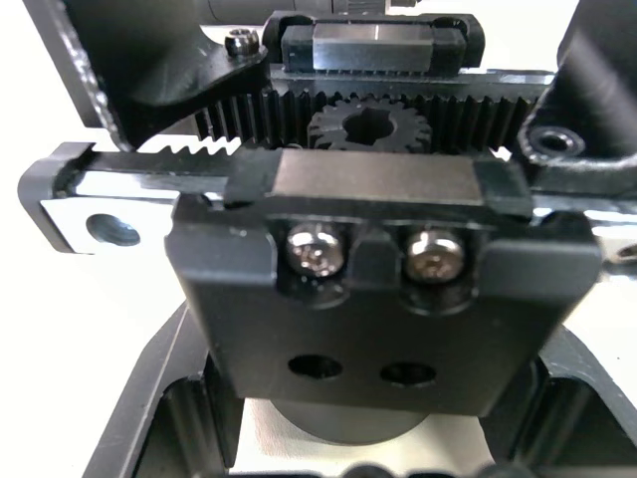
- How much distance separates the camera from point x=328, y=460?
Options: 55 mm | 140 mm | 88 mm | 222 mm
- 88 mm
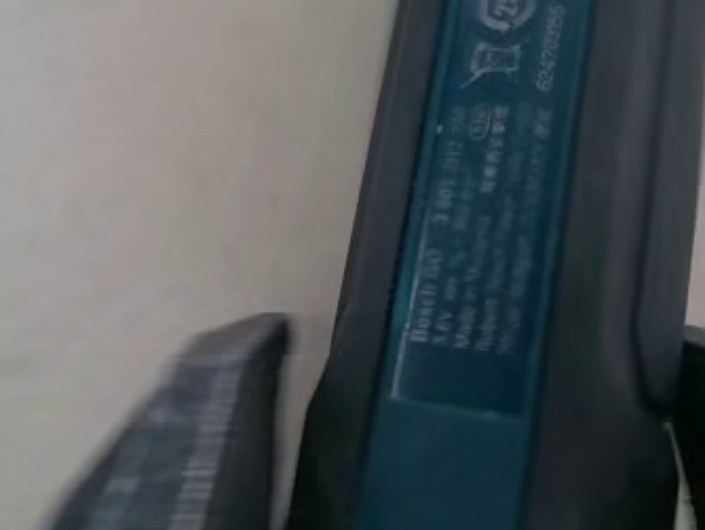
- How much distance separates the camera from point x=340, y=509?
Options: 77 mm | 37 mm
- 77 mm
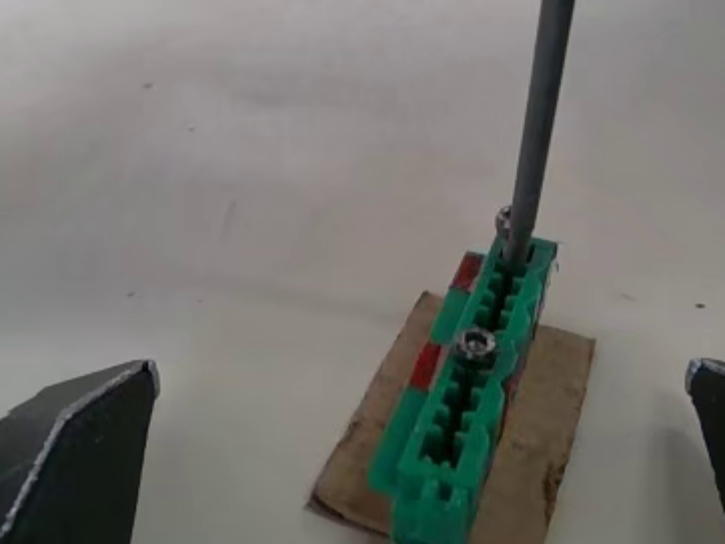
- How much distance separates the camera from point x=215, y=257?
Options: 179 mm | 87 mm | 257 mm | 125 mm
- 125 mm
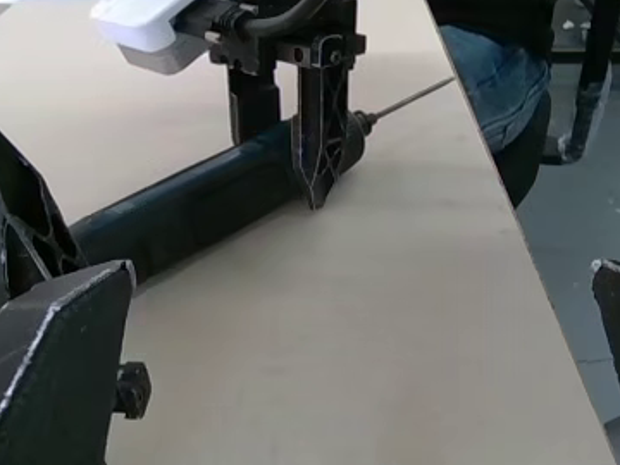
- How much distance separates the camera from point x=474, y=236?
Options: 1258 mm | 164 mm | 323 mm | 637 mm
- 323 mm
